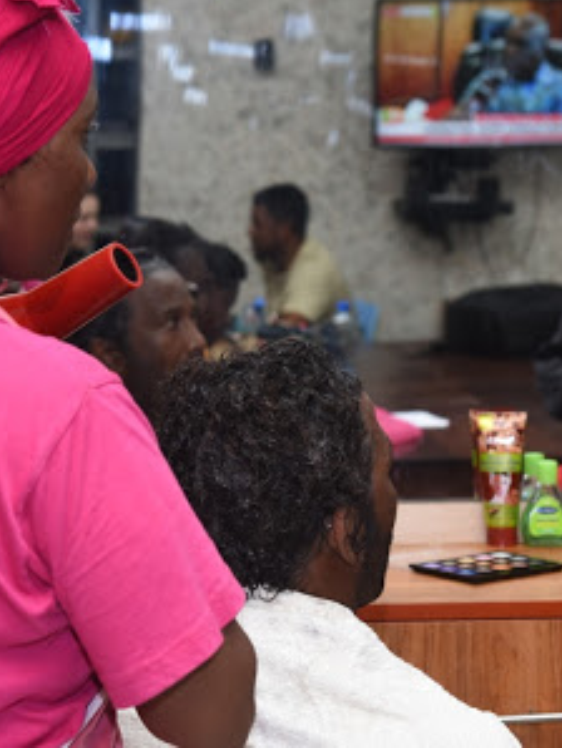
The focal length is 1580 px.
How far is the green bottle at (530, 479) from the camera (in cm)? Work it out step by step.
Endpoints: (527, 451), (522, 505)
Physical span ~ 9.3 cm
Span in the image = sqrt((527 - 522)**2 + (505 - 451)**2) = 54 px
Distance = focal length * physical span / span in the image = 1580 * 9.3 / 54 = 272.1 cm
